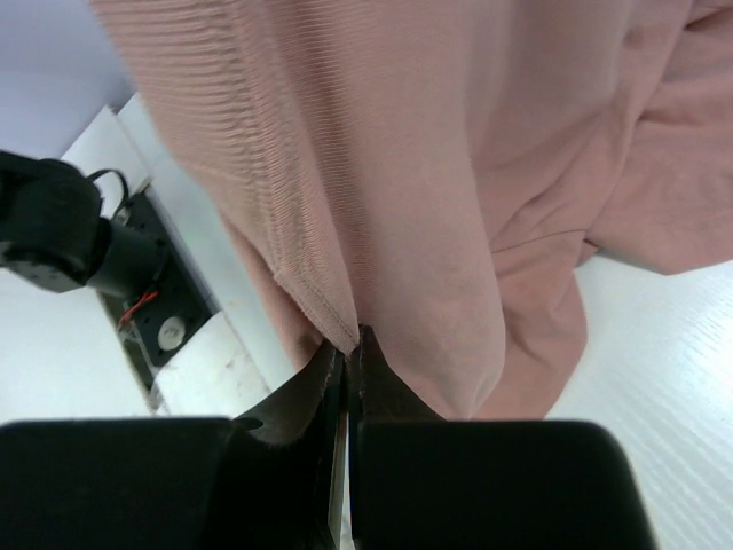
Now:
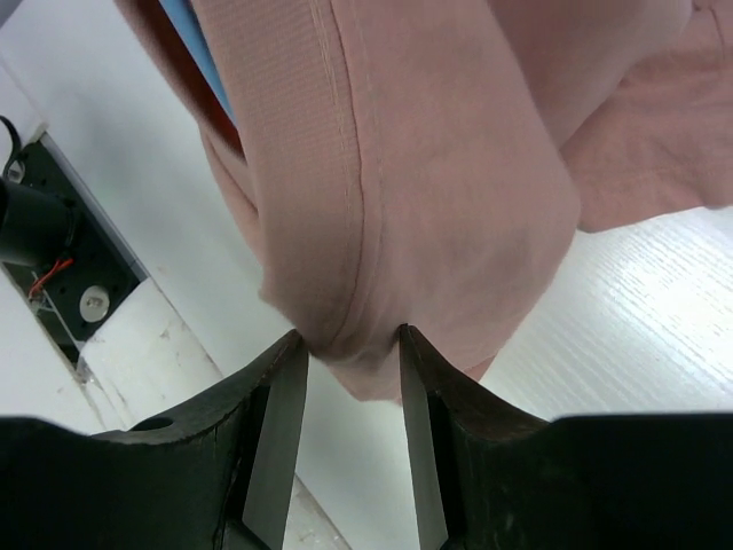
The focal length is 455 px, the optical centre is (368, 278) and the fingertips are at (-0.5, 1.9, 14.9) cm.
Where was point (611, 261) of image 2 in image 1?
[688, 305]
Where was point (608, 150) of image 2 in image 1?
[678, 188]
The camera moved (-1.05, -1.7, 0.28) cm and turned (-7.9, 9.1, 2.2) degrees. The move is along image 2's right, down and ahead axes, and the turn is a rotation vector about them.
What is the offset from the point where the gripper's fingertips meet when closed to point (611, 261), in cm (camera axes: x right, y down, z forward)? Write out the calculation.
In image 1: (688, 305)
Lens distortion: small
Without the rotation = (688, 305) rotated by (7.9, -9.1, -2.2) degrees = (590, 232)
Shift in y = 232 − 261 = -29 px
Pixels from centre = 232 − 278 = -46 px
Depth = (focal length × move down − pixels from centre × move ahead) ÷ shift = (455 × (-1.7) − (-46) × 0.28) ÷ (-29) = (-773.5 − (-12.88)) ÷ (-29) = -760.62 ÷ (-29) = 26.2 cm
Right of the camera = (x − centre x) × depth ÷ focal length = (611 − 368) × 26.2 ÷ 455 = 14.0 cm
Down from the camera = (y − centre y) × depth ÷ focal length = (261 − 278) × 26.2 ÷ 455 = -1.0 cm
From the fingertips = (right, down, depth) − fingertips = (14.0, -1.0, 26.2) − (-0.5, 1.9, 14.9) = (14.5, -2.9, 11.3) cm
Would the fingertips close on that exact spot? no
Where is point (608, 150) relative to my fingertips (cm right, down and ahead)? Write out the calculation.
In image 1: (678, 188)
Lens distortion: small
Without the rotation = (678, 188) rotated by (7.9, -9.1, -2.2) degrees = (586, 122)
Shift in y = 122 − 150 = -28 px
Pixels from centre = 122 − 278 = -156 px
Depth = (focal length × move down − pixels from centre × move ahead) ÷ shift = (455 × (-1.7) − (-156) × 0.28) ÷ (-28) = (-773.5 − (-43.68)) ÷ (-28) = -729.82 ÷ (-28) = 26.1 cm
Right of the camera ≈ 14.0 cm
Down from the camera ≈ -7.4 cm
From the fingertips = (right, down, depth) − fingertips = (14.0, -7.4, 26.1) − (-0.5, 1.9, 14.9) = (14.5, -9.3, 11.2) cm
Would the fingertips close on that exact spot? no
